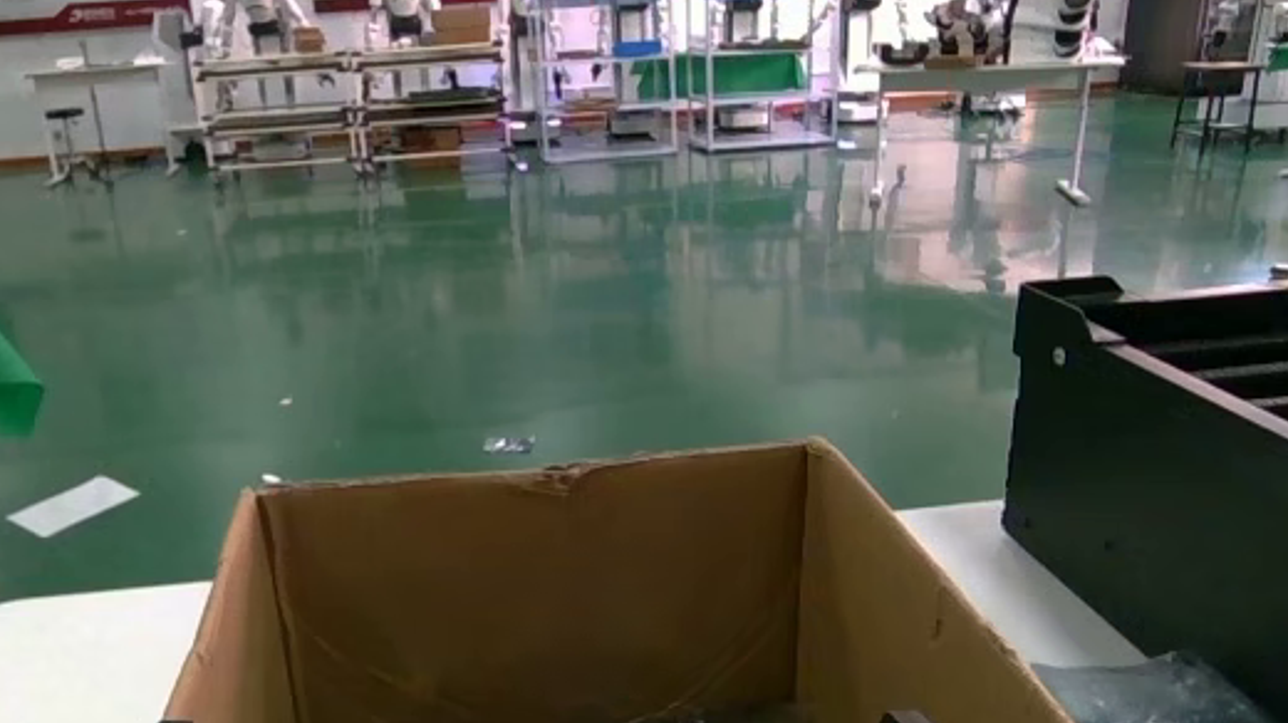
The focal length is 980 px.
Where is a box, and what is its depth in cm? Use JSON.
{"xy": [392, 617], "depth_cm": 42.2}
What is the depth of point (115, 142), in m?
6.464
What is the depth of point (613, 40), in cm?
617.5
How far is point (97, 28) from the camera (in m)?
6.319
